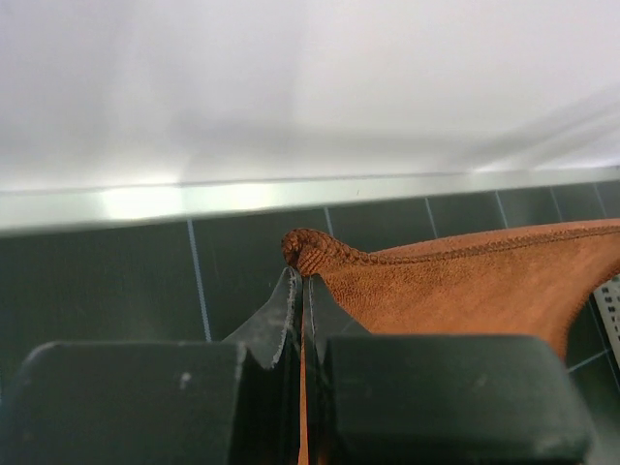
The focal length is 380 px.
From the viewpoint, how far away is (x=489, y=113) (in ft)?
0.806

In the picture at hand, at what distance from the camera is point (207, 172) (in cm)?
23.2

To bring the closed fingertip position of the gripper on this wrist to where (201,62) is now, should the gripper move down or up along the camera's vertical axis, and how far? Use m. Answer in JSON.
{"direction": "up", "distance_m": 0.081}

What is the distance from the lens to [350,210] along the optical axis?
305 mm

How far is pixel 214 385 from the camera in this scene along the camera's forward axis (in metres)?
0.032

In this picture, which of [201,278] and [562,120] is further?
[562,120]

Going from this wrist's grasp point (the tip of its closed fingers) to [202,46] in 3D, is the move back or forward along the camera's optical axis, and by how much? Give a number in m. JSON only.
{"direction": "back", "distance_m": 0.018}

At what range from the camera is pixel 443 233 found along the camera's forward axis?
34.6 centimetres

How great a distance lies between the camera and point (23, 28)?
0.356 ft

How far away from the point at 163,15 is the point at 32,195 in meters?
0.147

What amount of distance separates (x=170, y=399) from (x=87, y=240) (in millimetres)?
219

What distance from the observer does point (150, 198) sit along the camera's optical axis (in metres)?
0.234

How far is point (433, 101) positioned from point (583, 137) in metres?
0.241

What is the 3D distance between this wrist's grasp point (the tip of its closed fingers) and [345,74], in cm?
9.2

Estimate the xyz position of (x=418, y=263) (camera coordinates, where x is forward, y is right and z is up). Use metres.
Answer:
(0.191, 0.054, -0.014)

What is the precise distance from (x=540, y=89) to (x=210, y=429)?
268 millimetres

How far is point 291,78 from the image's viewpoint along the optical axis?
0.528ft

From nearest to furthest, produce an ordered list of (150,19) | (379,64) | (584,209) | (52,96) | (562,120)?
(150,19), (52,96), (379,64), (562,120), (584,209)

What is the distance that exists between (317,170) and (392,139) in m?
0.057

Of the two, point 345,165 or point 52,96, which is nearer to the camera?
point 52,96

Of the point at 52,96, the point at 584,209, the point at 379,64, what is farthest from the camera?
the point at 584,209

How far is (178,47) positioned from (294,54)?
0.140ft

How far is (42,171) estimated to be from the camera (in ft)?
0.611

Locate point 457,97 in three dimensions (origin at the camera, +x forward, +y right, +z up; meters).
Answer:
(0.212, 0.082, 0.077)

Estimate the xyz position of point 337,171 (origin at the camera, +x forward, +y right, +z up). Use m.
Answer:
(0.286, 0.020, 0.047)

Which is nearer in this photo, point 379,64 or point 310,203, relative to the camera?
point 379,64

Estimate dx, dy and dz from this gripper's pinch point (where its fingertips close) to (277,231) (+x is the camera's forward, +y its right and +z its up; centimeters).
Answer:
(12.3, -2.0, 2.1)
